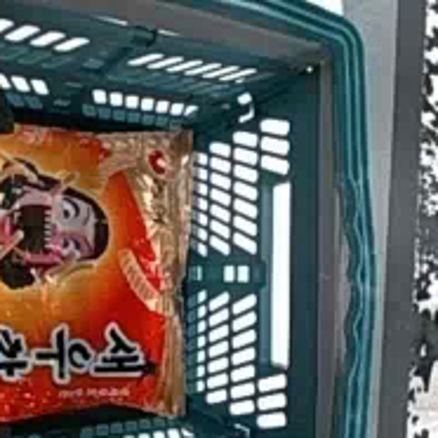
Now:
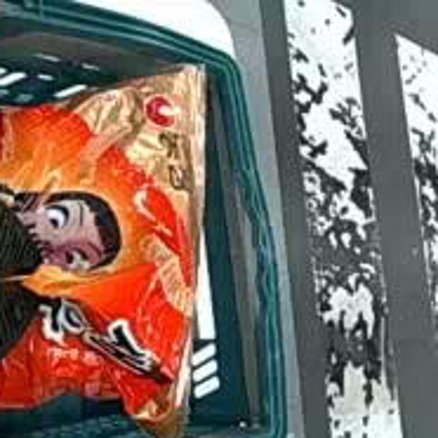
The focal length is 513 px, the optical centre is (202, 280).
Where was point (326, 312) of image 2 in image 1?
[422, 300]
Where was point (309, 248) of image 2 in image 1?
[414, 229]
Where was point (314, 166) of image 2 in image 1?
[435, 136]
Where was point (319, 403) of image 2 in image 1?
[398, 396]
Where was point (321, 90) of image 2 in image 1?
out of view
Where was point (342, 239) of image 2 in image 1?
out of view
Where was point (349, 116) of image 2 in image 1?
out of view
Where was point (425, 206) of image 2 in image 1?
out of view
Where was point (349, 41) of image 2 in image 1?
out of view
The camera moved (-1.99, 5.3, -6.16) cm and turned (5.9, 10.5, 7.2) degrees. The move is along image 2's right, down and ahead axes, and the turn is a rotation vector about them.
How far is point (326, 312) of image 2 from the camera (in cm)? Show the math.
In image 1: (422, 300)
Lens distortion: small
Without the rotation = (422, 300) rotated by (-5.9, -10.5, -7.2) degrees = (323, 330)
Shift in y = 330 − 312 = 18 px
Pixels from centre = 330 − 280 = 50 px
Depth = (focal length × move down − pixels from centre × move ahead) / shift = (513 × 5.3 − 50 × (-6.16)) / 18 = (2718.9 − (-308)) / 18 = 3026.9 / 18 = 168.2 cm
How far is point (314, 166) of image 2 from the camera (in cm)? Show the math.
In image 1: (435, 136)
Lens distortion: small
Without the rotation = (435, 136) rotated by (-5.9, -10.5, -7.2) degrees = (311, 178)
Shift in y = 178 − 166 = 12 px
Pixels from centre = 178 − 280 = -102 px
Depth = (focal length × move down − pixels from centre × move ahead) / shift = (513 × 5.3 − (-102) × (-6.16)) / 12 = (2718.9 − 628.32) / 12 = 2090.58 / 12 = 174.2 cm
